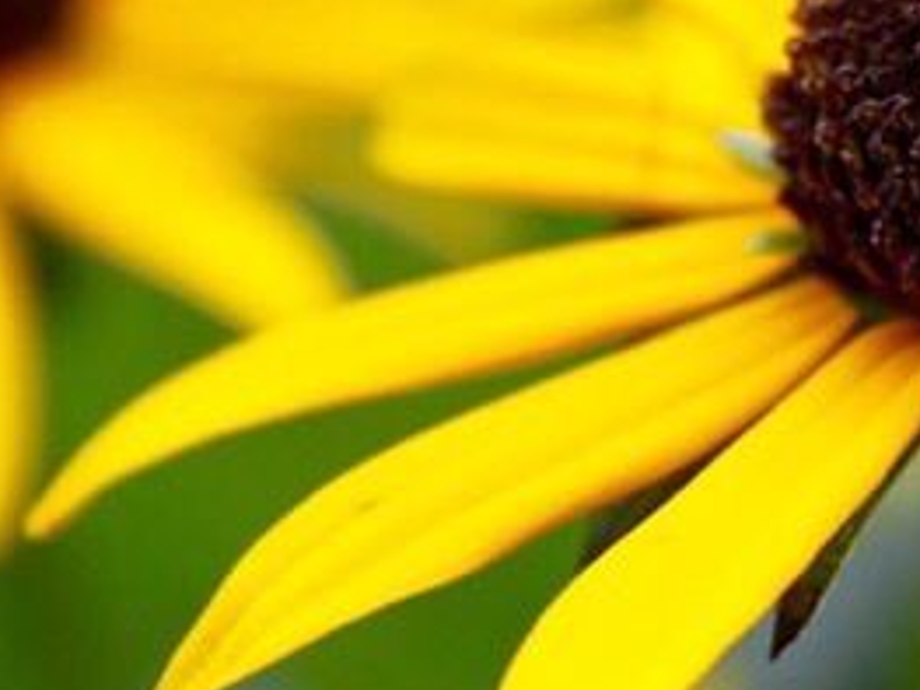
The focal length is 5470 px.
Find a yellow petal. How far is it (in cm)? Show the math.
Location: (421, 345)
Endpoints: (36, 506), (778, 225)
Span in the image = √((778 - 36)² + (506 - 225)²) = 793 px
Real span ≈ 2.4 cm
Distance from the camera = focal length · real span / span in the image = 5470 · 2.4 / 793 = 16.6 cm
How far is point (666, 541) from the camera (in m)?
0.153
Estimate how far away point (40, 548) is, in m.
0.207
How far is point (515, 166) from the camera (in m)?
0.176
